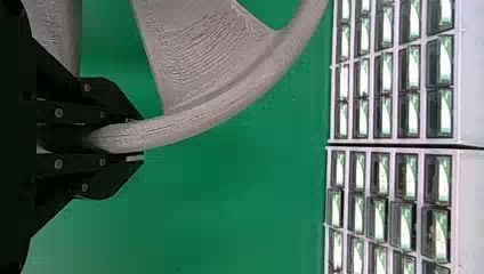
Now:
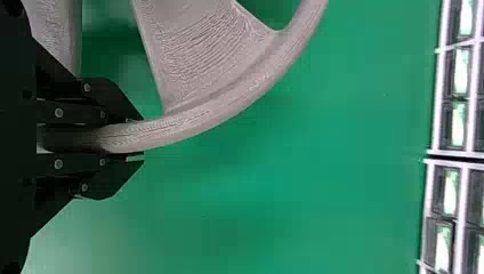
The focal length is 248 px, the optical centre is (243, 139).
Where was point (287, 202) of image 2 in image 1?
[219, 180]
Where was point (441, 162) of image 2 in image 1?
[334, 148]
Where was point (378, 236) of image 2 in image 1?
[292, 206]
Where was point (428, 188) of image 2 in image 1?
[328, 168]
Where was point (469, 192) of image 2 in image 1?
[350, 167]
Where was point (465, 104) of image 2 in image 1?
[347, 105]
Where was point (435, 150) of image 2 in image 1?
[332, 139]
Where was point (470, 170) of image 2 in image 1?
[350, 152]
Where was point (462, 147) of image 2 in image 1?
[346, 136]
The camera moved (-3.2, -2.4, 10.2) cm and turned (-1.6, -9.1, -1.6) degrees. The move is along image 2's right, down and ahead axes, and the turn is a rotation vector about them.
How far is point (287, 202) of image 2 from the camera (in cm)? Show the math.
In image 1: (219, 180)
Lens distortion: small
Without the rotation = (219, 180) rotated by (1.6, 9.1, 1.6) degrees = (257, 173)
Shift in x = 257 − 287 = -30 px
Pixels from centre = 257 − 243 = 14 px
Depth = (focal length × move right − pixels from centre × move ahead) / shift = (248 × (-3.2) − 14 × 10.2) / (-30) = (-793.6 − 142.8) / (-30) = -936.4 / (-30) = 31.2 cm
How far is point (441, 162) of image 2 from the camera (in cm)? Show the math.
In image 1: (334, 148)
Lens distortion: small
Without the rotation = (334, 148) rotated by (1.6, 9.1, 1.6) degrees = (382, 145)
Shift in x = 382 − 441 = -59 px
Pixels from centre = 382 − 243 = 139 px
Depth = (focal length × move right − pixels from centre × move ahead) / shift = (248 × (-3.2) − 139 × 10.2) / (-59) = (-793.6 − 1417.8) / (-59) = -2211.4 / (-59) = 37.5 cm
